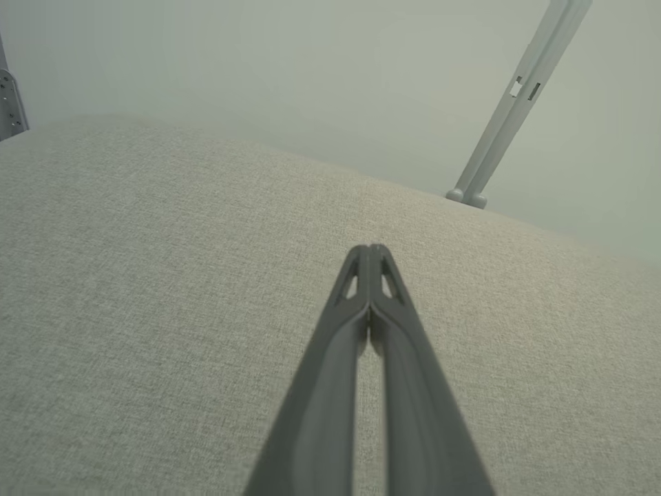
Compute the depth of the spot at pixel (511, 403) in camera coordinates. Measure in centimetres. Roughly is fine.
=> about 20 centimetres
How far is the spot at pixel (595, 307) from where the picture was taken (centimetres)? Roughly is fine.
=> about 30 centimetres
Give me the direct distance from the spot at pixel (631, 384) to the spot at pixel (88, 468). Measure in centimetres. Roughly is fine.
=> about 36 centimetres
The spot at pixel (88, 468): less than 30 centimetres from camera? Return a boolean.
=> true
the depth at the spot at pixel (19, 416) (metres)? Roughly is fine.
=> about 0.15 metres
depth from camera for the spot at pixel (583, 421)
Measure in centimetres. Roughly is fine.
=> about 21 centimetres
